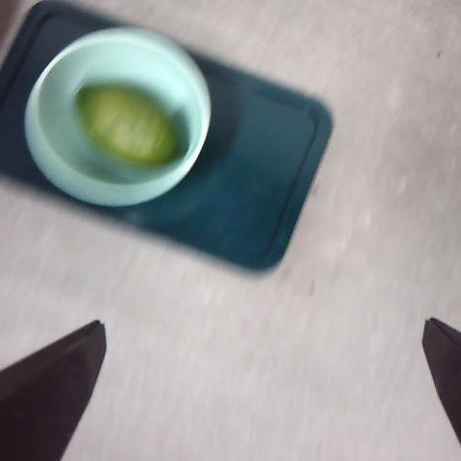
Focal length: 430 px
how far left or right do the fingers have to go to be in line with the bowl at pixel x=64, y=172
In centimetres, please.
14.0 to the left

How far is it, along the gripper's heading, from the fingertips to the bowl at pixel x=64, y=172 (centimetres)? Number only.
19.5

